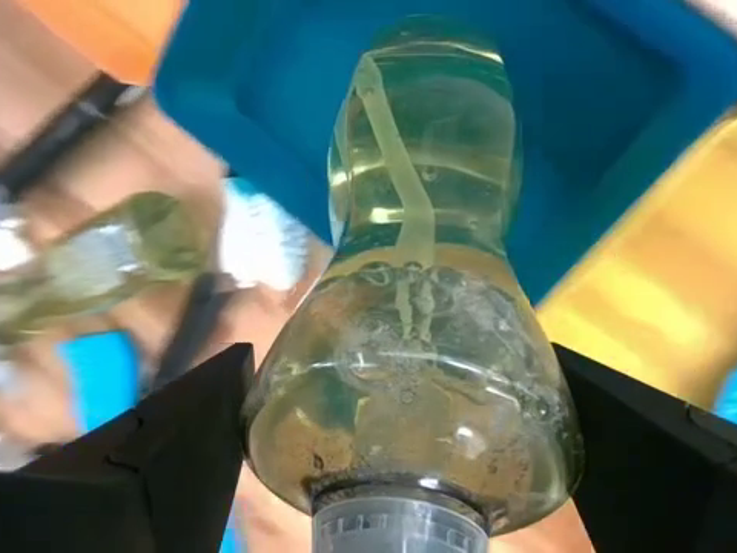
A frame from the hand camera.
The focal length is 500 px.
<question>Estimate depth: the spot at pixel column 693, row 146. Use centimeters. Tell me briefly.</question>
<answer>Maybe 22.7 centimetres.</answer>
<question>Which has more distance from the camera: the spot at pixel column 229, row 23 or the spot at pixel column 707, row 501? Tell me briefly.</question>
<answer>Probably the spot at pixel column 229, row 23.</answer>
<question>i need the depth for the spot at pixel column 192, row 99
Use centimeters. Tell me briefly.</question>
<answer>30.7 centimetres or so.</answer>
<question>How far back from the lens is the spot at pixel column 608, row 470 (centimeters)? Tell me briefly.</question>
<answer>The camera is 8.0 centimetres from the spot at pixel column 608, row 470.</answer>
<question>Compute the depth of the spot at pixel column 633, row 470 in camera coordinates. Use centimeters. Tell me briefly.</question>
<answer>Somewhere near 7.4 centimetres.</answer>
<question>is the camera less than 81 centimetres away from the spot at pixel column 22, row 318</question>
<answer>yes</answer>
<question>In three-dimensional space, how far apart are the spot at pixel column 608, row 470 and the spot at pixel column 633, row 470 (centimeters)? Tell me briefly.</question>
<answer>About 0.6 centimetres, straight-line.</answer>
